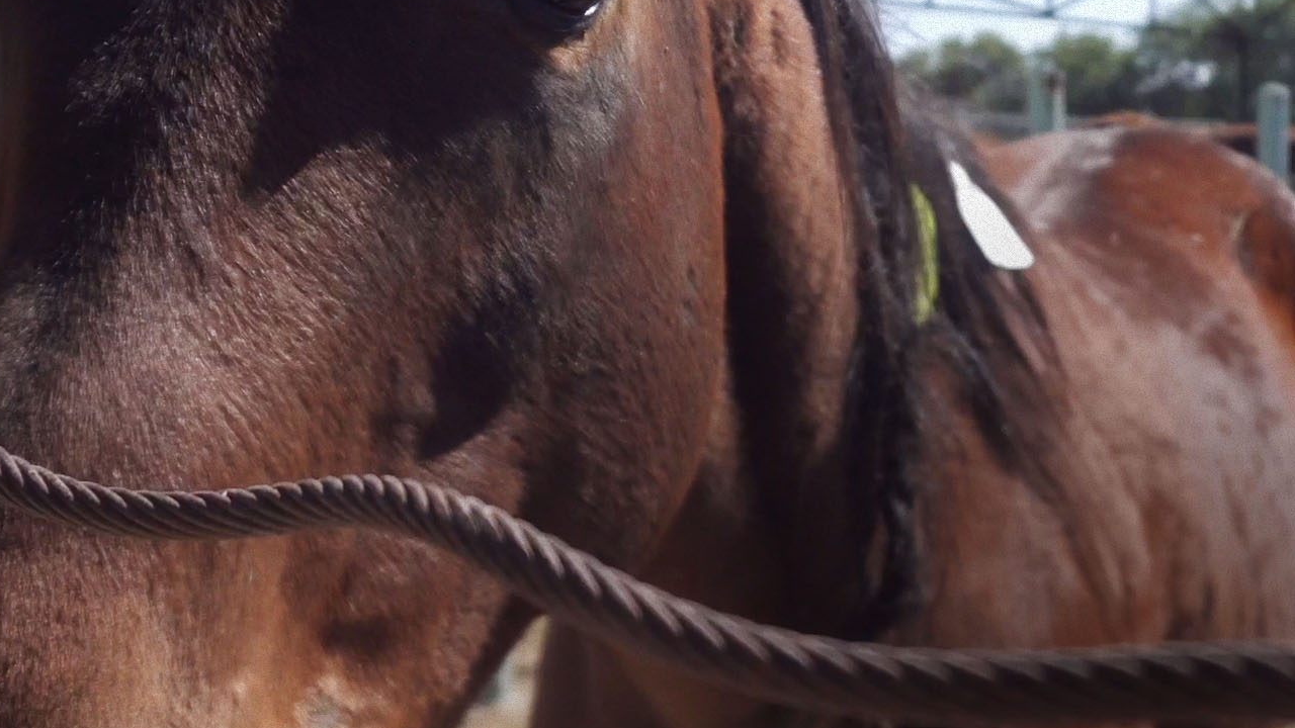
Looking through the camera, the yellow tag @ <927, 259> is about 118.0 cm away.
